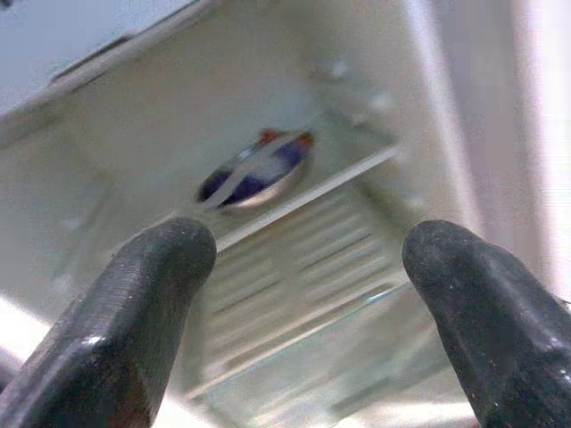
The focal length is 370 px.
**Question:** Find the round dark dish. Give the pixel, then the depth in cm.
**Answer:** (254, 169), 43.8 cm

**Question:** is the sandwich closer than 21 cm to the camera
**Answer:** I don't see any sandwich in this image.

